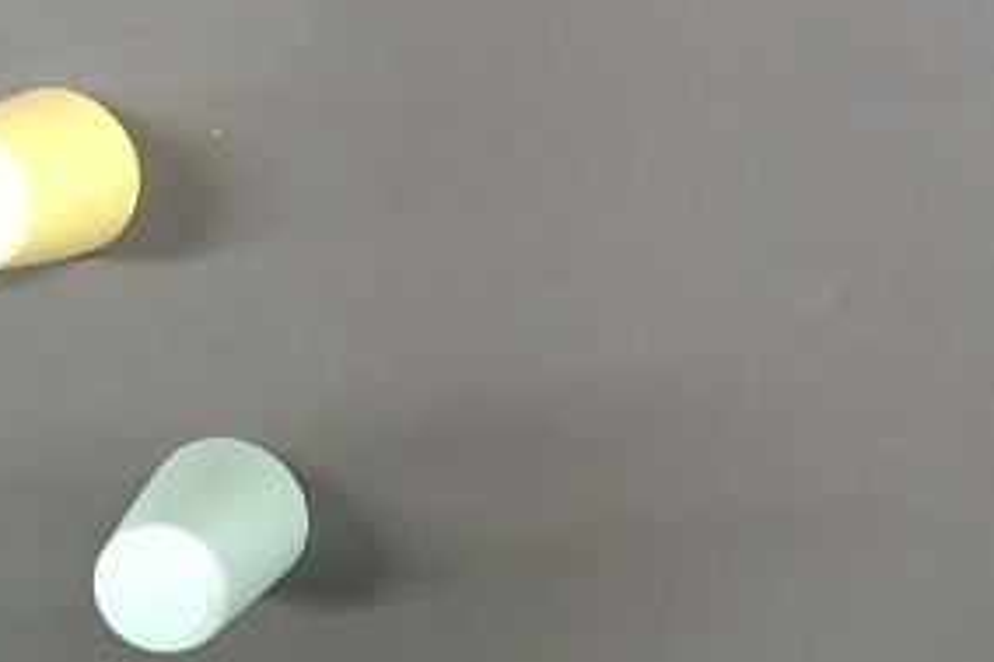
Which has less clearance from the photo's top edge, the yellow cup at 15,180 or the grey-green cup at 201,548?
the yellow cup

If a finger tracing straight across the picture must touch the grey-green cup at 201,548 before the yellow cup at 15,180, does it start from the right or left?
right

If columns are counted from the image's left edge, is the grey-green cup at 201,548's column number minus the yellow cup at 15,180's positive or negative?
positive

